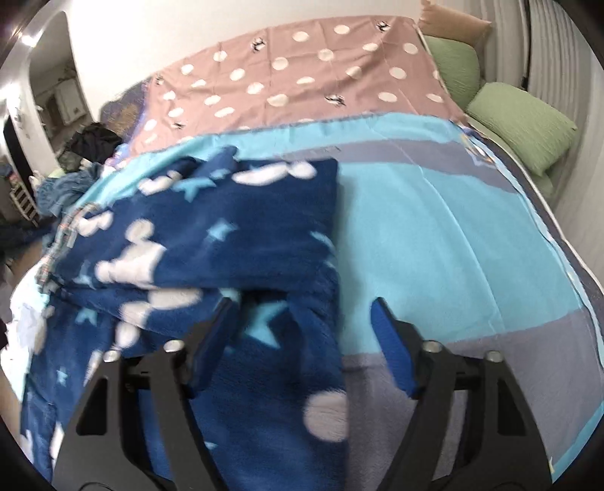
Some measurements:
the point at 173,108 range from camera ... 33.4 inches
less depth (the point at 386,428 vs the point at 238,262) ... The point at 386,428
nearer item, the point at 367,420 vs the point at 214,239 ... The point at 367,420
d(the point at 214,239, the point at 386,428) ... 7.0 inches
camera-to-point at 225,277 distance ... 6.1 inches
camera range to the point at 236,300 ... 6.0 inches
